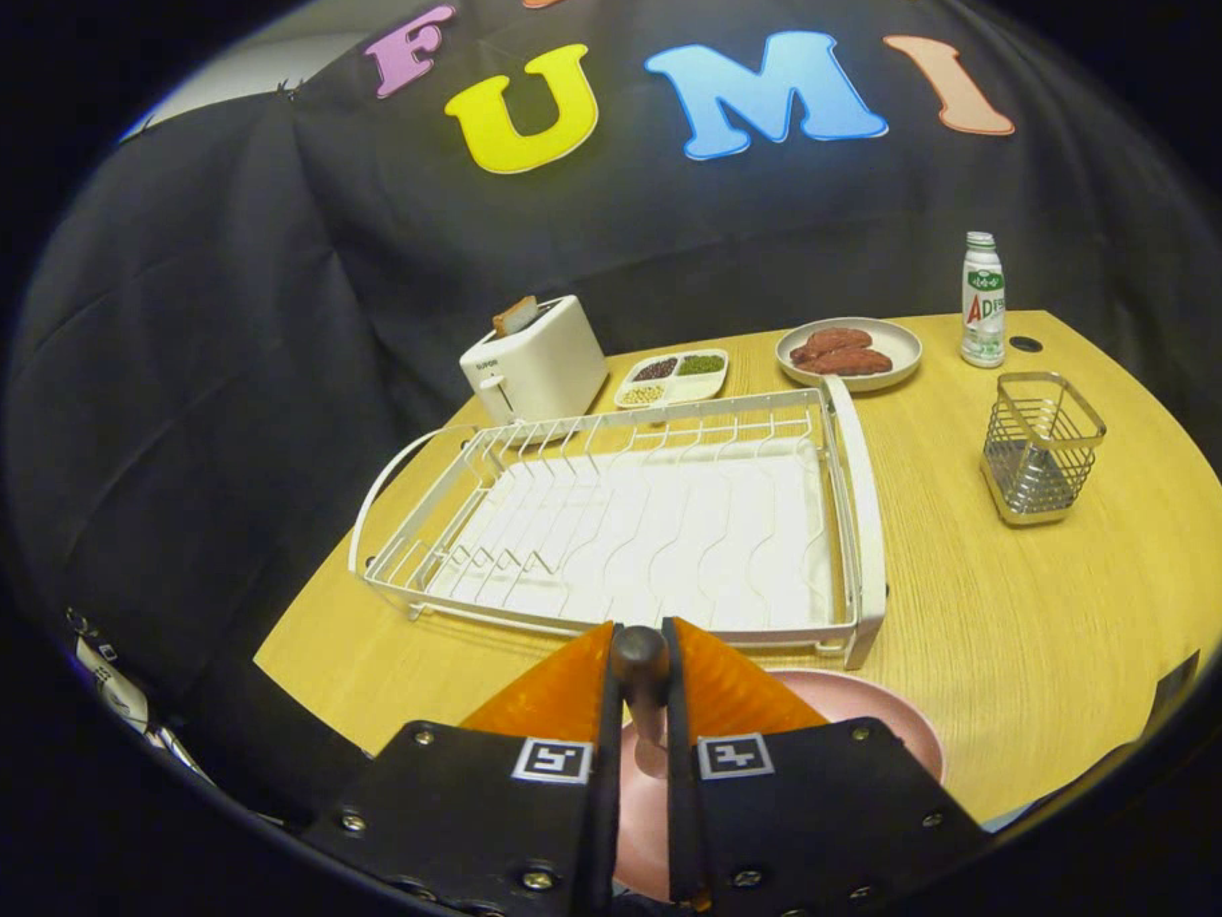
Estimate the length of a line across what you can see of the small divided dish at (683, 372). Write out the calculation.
Real size ≈ 15.4 cm
Opposite edges: (620, 384), (725, 371)
Apparent size = √((725 - 620)² + (384 - 371)²) = 106 px
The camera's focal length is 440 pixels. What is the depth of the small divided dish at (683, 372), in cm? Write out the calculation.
Depth = focal length × real size / apparent size = 440 × 15.4 / 106 = 63.9 cm
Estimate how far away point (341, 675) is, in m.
0.278
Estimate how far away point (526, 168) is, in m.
0.582
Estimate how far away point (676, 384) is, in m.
0.599
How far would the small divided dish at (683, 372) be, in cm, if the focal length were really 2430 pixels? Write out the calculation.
Depth = focal length × real size / apparent size = 2430 × 15.4 / 106 = 353.0 cm
